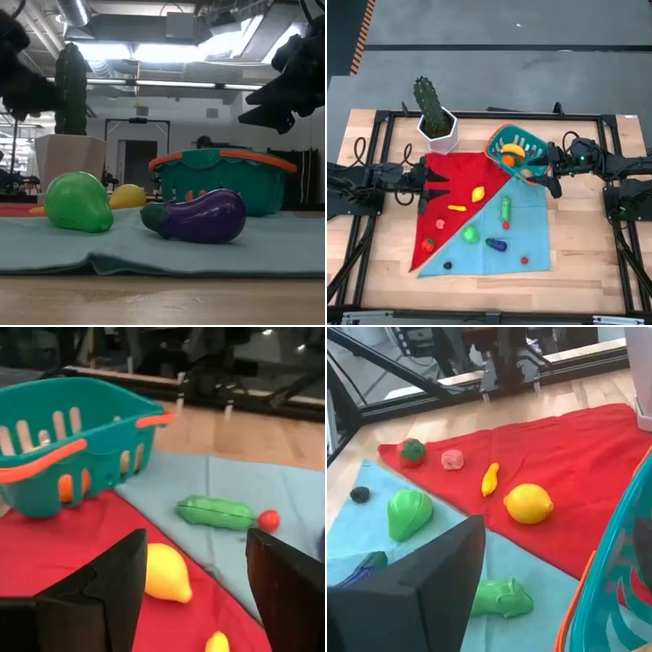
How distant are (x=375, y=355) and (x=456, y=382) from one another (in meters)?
0.17

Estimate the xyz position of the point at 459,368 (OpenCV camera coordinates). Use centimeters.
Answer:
(-3.5, -14.7, 36.3)

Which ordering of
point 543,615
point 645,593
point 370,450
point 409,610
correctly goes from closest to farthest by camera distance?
point 409,610 < point 645,593 < point 543,615 < point 370,450

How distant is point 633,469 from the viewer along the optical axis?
1.089 feet

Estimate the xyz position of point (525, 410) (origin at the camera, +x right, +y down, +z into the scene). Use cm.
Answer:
(6.7, -14.6, 54.0)

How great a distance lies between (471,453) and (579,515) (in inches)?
8.59

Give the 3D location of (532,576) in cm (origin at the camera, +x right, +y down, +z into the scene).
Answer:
(4.0, 8.0, 26.9)

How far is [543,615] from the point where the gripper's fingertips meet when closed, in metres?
0.16

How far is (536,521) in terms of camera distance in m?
0.31

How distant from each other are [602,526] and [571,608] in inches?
6.42

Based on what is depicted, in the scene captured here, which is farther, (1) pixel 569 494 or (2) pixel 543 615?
(1) pixel 569 494

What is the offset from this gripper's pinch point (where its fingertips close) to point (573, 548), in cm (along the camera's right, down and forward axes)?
(5.5, 3.9, 17.1)

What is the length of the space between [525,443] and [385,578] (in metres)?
0.40

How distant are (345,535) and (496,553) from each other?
0.715 feet

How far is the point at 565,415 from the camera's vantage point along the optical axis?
47.5cm

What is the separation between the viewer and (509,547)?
0.30 meters

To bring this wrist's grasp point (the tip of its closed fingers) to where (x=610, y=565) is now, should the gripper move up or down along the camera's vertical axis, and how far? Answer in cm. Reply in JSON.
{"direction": "down", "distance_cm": 2.5}

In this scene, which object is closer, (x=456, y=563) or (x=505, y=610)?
(x=456, y=563)

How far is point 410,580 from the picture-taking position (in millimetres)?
66

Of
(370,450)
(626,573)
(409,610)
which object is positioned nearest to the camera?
(409,610)

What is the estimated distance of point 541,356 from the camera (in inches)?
24.36

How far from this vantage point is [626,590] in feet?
0.65

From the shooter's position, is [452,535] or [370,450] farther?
[370,450]

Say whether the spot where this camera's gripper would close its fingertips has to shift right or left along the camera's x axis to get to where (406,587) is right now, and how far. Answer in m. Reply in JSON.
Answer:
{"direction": "left", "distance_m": 0.043}

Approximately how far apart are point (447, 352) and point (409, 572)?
13.70 inches

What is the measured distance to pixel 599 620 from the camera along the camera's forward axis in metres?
0.15

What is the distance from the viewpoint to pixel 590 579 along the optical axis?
0.15 meters
